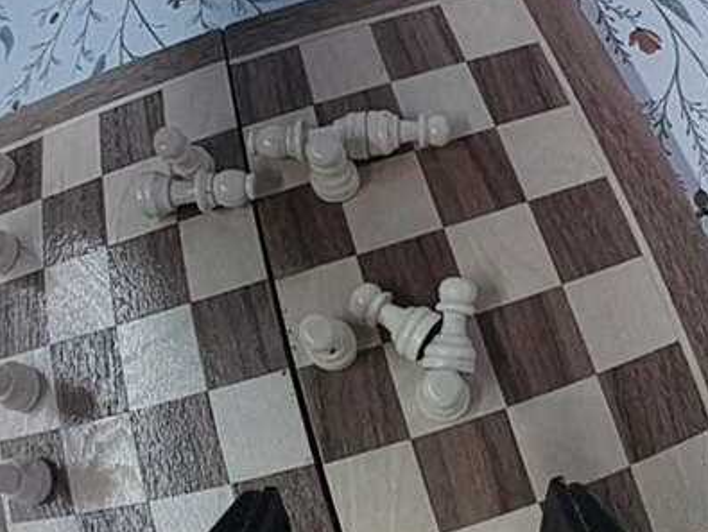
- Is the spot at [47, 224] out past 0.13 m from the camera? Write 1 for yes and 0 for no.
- 1
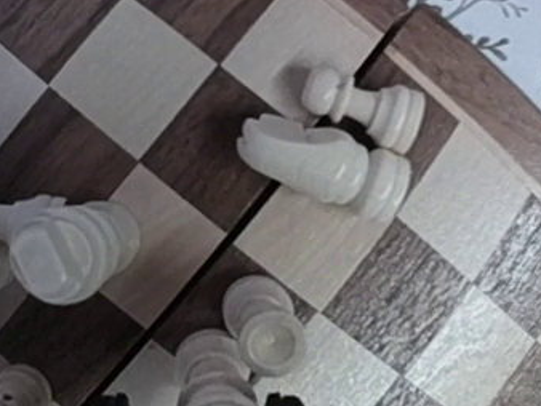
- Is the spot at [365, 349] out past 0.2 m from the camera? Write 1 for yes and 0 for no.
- 0
